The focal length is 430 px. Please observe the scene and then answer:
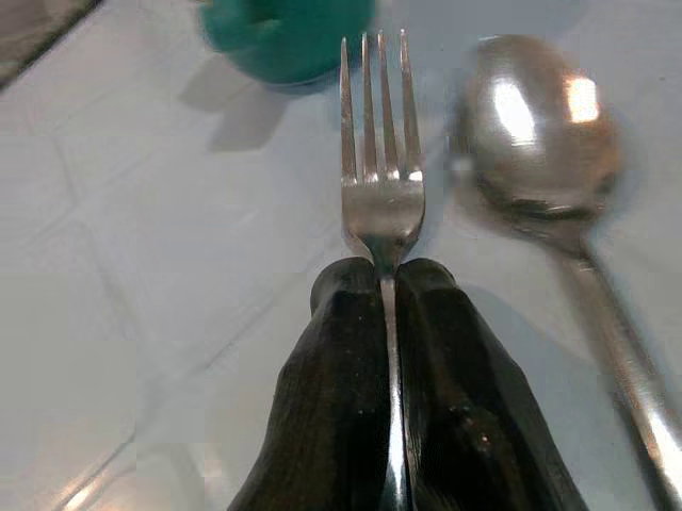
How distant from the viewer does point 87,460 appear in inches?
3.95

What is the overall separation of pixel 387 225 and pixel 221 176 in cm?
6.9

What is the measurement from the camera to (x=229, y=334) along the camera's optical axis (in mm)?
110

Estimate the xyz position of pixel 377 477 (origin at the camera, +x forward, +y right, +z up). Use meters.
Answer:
(0.066, 0.005, -0.035)

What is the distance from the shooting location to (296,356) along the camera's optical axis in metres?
0.072

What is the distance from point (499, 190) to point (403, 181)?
0.026 metres

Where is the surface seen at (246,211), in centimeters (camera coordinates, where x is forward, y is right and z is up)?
(13.6, -3.0, 1.2)

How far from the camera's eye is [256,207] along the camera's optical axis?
13.5 cm

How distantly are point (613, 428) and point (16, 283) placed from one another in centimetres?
17.6

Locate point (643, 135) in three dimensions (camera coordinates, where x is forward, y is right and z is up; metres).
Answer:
(0.112, 0.078, 0.029)

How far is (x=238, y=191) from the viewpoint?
0.472 feet

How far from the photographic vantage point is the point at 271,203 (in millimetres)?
133

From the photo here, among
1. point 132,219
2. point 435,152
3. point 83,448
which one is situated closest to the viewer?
point 83,448

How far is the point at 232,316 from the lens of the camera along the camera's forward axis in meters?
0.113

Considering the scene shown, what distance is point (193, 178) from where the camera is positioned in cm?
15.8

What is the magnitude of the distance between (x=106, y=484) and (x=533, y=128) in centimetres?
13.4

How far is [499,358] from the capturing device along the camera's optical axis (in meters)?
0.068

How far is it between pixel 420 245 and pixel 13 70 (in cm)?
36.1

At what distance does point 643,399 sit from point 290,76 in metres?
0.153

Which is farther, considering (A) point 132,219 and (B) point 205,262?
(A) point 132,219

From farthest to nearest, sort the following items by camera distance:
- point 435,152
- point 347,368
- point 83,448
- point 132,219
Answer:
point 132,219, point 435,152, point 83,448, point 347,368

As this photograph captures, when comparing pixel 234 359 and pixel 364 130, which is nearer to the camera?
pixel 234 359

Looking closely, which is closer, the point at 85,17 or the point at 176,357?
the point at 176,357
